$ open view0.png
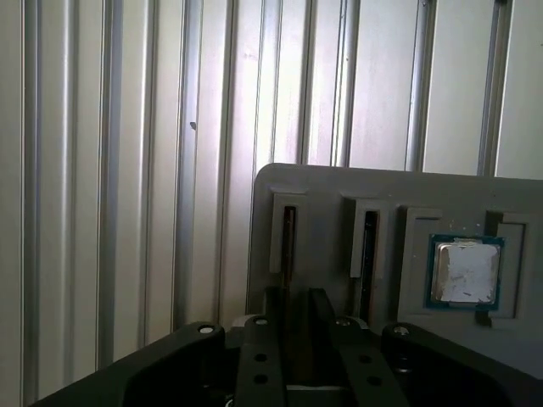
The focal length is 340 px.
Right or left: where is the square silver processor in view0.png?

right

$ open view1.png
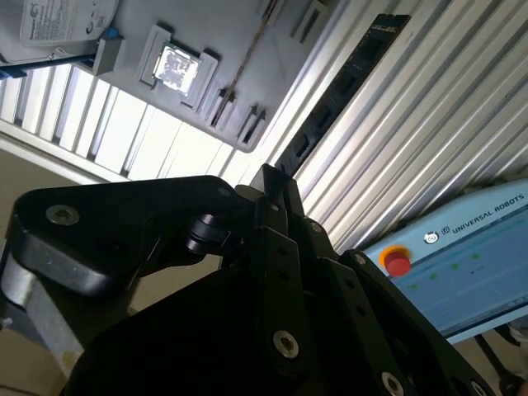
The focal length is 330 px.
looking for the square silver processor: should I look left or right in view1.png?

left

